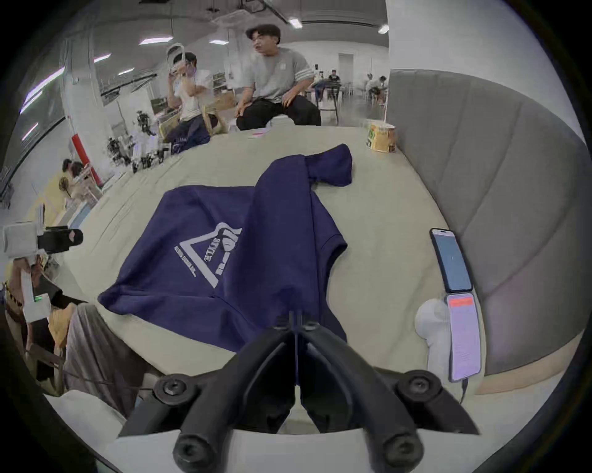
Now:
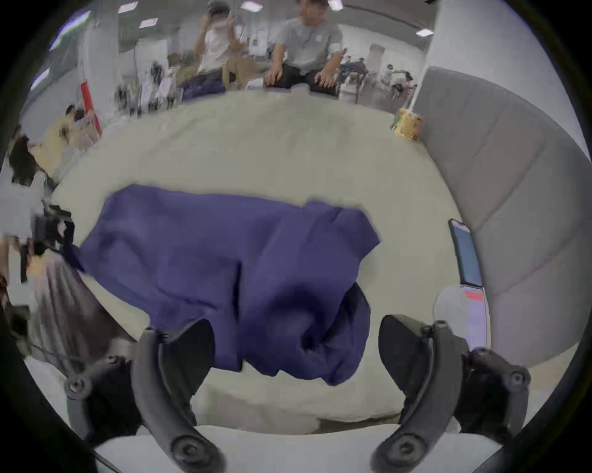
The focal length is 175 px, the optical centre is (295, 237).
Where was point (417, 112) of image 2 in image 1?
[389, 122]
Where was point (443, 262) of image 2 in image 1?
[424, 274]
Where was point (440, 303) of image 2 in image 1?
[419, 318]
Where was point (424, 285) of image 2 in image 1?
[404, 302]
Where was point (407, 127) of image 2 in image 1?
[381, 141]
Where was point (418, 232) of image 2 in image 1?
[396, 251]
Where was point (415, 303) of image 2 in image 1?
[394, 321]
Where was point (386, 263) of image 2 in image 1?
[362, 289]
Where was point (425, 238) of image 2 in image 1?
[403, 255]
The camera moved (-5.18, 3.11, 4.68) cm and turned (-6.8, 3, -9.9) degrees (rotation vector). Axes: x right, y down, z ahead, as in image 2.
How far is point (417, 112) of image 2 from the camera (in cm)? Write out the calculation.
Match in image 1: (389, 122)
Lens distortion: too large to triangulate
Depth by eye ≈ 56.6 cm
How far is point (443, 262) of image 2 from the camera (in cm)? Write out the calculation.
Match in image 1: (424, 274)
Lens distortion: too large to triangulate
Depth by eye ≈ 24.2 cm
